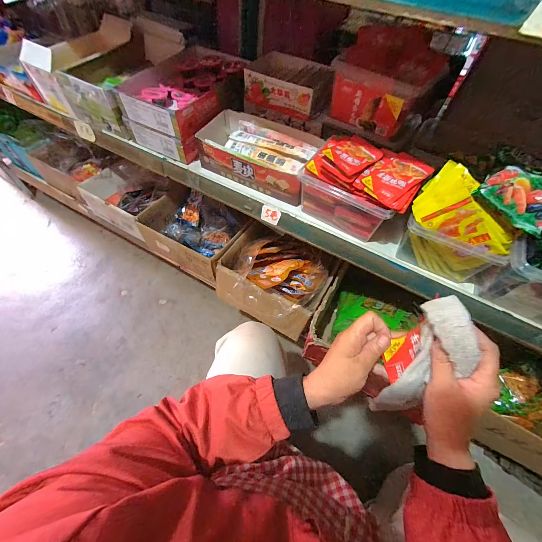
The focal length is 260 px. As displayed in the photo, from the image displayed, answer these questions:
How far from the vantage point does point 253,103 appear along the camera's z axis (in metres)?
0.64

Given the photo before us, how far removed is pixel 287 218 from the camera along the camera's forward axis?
53.2 centimetres

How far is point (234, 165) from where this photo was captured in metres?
0.55

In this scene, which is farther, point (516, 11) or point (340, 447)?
point (340, 447)

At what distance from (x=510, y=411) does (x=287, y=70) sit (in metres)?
0.93

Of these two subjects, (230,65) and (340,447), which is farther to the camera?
(340,447)

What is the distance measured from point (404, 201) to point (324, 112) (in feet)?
0.96

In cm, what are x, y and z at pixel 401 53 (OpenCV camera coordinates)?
(24.9, -41.4, 49.3)

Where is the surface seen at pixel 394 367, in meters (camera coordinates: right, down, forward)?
(0.153, 0.119, 0.319)

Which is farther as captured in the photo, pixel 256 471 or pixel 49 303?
pixel 49 303

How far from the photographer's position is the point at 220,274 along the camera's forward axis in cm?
67.7

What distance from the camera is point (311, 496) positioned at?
354 mm

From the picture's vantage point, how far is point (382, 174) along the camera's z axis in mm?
452

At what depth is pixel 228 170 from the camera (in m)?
0.57

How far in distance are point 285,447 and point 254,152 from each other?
23.50 inches

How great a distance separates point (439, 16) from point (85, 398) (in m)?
1.07

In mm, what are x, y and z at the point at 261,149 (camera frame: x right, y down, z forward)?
(-21, -261, 555)

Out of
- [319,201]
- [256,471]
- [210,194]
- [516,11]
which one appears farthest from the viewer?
[210,194]

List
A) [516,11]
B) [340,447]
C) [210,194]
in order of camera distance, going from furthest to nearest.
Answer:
[340,447]
[210,194]
[516,11]

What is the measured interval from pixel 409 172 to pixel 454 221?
119 mm

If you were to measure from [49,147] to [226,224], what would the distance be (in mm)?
695

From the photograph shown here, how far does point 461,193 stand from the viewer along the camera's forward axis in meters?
0.36

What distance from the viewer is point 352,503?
0.39 m
